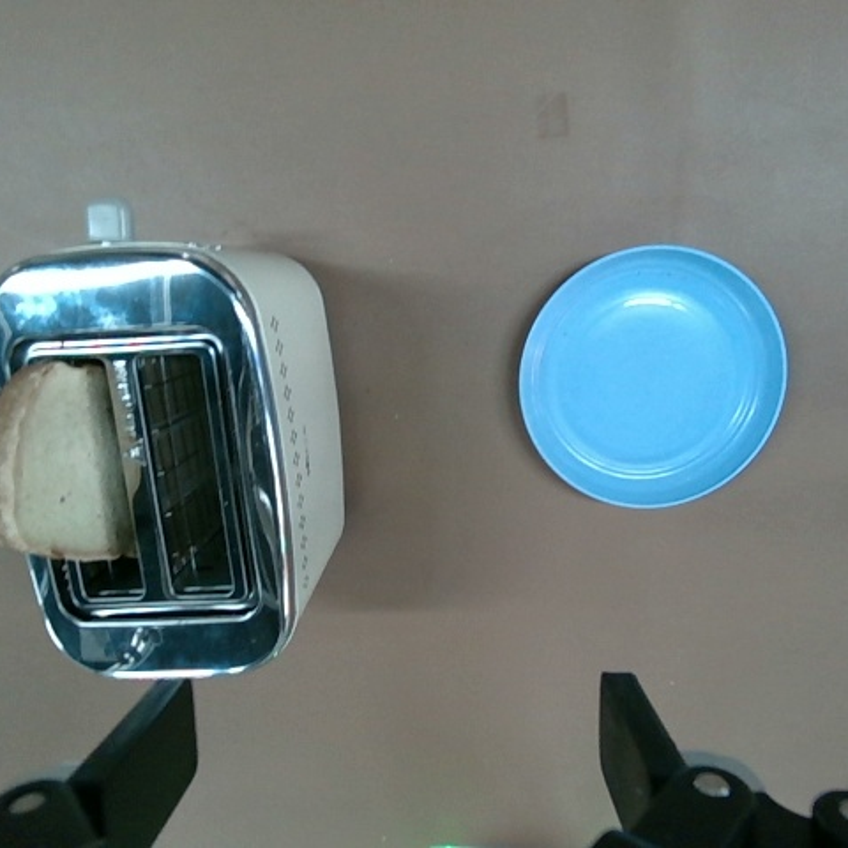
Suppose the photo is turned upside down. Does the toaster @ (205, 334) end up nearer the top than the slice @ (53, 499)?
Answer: no
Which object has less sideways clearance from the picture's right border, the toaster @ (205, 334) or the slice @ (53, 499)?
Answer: the toaster
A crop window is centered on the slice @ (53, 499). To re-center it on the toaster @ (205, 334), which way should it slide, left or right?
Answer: right
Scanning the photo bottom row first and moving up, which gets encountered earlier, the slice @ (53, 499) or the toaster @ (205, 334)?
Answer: the slice
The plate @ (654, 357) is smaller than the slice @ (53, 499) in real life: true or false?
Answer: false
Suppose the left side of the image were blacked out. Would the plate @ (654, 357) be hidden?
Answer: no
